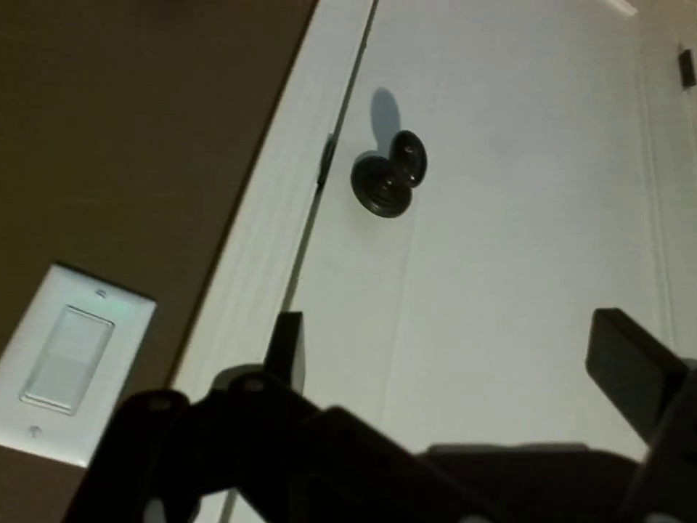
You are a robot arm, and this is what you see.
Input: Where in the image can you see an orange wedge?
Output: No orange wedge in view
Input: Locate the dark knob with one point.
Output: (x=387, y=175)
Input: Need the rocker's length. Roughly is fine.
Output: About 0.06 metres
